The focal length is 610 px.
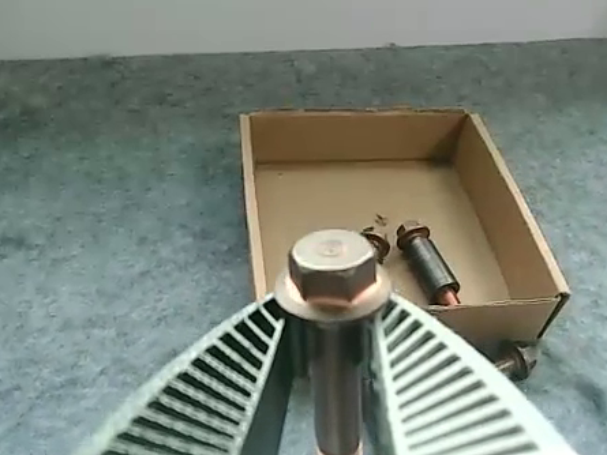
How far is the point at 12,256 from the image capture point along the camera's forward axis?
340 mm

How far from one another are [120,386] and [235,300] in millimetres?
70

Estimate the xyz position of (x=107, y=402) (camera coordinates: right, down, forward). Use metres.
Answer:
(-0.087, 0.078, 0.283)

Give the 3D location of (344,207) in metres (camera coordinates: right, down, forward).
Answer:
(0.026, -0.012, 0.385)

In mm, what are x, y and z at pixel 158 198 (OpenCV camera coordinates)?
(-88, -18, 382)

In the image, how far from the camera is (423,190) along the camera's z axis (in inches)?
15.84

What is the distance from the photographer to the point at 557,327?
1.077ft

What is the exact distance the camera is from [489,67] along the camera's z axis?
0.536m

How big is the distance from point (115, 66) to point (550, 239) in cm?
34.7

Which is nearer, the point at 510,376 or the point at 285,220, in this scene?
the point at 510,376

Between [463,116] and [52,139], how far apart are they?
0.896 feet

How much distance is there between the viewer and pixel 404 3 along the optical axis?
1.699 ft

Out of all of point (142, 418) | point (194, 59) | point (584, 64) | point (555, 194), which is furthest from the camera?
point (584, 64)

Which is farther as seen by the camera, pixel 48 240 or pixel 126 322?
pixel 48 240

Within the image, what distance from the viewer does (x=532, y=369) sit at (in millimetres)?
308

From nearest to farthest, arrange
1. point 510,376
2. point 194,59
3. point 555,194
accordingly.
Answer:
point 510,376 → point 555,194 → point 194,59

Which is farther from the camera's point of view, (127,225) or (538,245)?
(127,225)

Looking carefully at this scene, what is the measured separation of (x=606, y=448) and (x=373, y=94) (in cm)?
30.5

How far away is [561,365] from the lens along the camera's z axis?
0.310 meters

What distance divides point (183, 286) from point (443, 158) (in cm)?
20.3

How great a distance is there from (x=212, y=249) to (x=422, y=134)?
16.2 cm

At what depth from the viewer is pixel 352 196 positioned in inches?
15.46

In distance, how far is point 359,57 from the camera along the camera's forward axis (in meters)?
0.529
